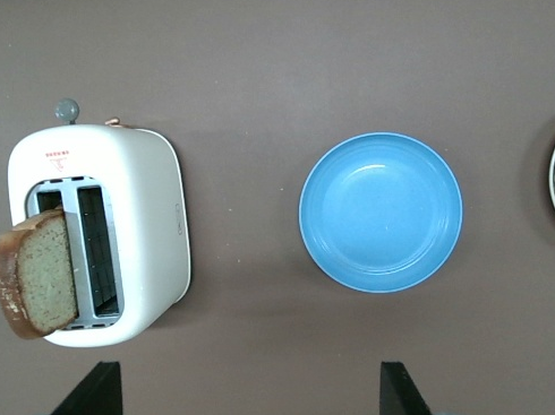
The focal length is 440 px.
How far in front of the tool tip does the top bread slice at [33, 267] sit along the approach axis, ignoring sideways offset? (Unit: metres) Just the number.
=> 0.208
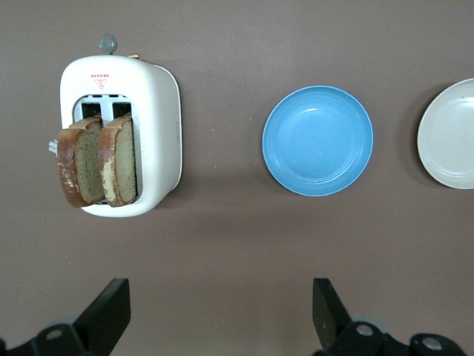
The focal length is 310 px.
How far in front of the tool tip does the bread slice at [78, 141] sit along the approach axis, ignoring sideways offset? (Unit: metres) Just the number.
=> 0.198
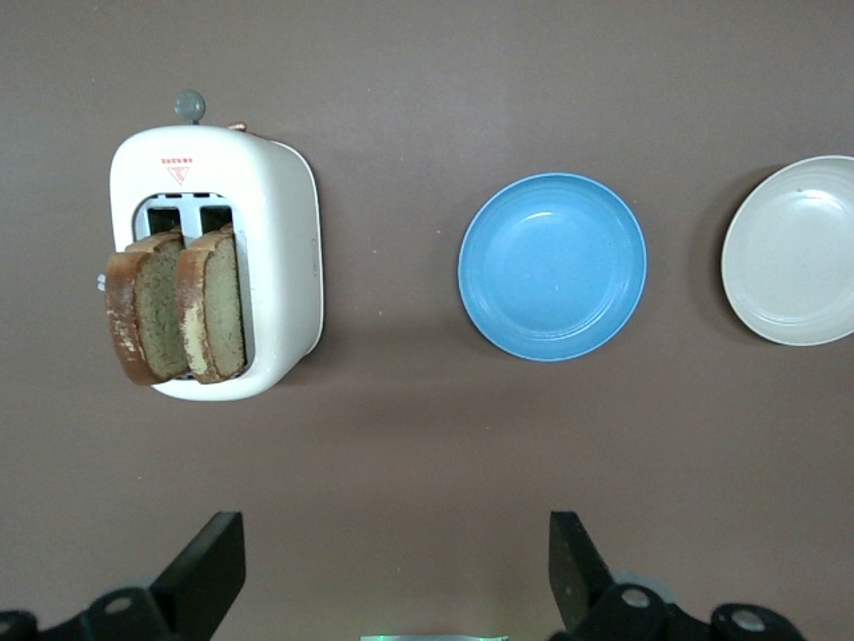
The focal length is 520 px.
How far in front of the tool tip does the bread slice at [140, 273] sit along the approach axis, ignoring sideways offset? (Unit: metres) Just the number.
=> 0.193
